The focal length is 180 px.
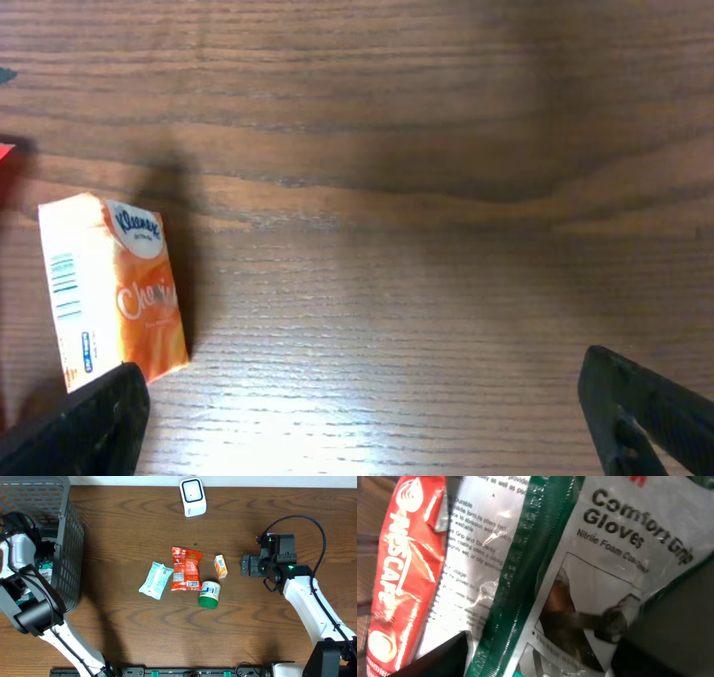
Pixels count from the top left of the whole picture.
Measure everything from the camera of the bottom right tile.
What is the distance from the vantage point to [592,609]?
8.0 cm

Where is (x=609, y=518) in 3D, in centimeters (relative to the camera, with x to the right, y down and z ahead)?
(3.0, -2.4, 7.5)

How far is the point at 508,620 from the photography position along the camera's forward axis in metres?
0.088

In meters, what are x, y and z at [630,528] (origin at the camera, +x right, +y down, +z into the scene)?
(0.039, -0.020, 0.075)

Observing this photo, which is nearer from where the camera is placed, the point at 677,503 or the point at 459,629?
the point at 677,503

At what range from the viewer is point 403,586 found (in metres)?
0.089

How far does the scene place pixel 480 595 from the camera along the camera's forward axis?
0.091 meters

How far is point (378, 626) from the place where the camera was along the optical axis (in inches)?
3.70

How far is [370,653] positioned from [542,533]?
11.2cm

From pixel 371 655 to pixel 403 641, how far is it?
0.068 ft

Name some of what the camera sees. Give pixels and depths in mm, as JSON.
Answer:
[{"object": "red Nescafe sachet", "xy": [401, 570], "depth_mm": 88}]

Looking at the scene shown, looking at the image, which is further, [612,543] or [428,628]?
[428,628]

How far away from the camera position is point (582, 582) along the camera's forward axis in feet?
0.259

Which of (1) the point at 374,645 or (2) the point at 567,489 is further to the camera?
(1) the point at 374,645

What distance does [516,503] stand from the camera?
82mm

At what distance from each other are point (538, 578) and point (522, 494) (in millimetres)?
38

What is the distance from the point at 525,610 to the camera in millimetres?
85

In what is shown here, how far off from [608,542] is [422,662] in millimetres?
84
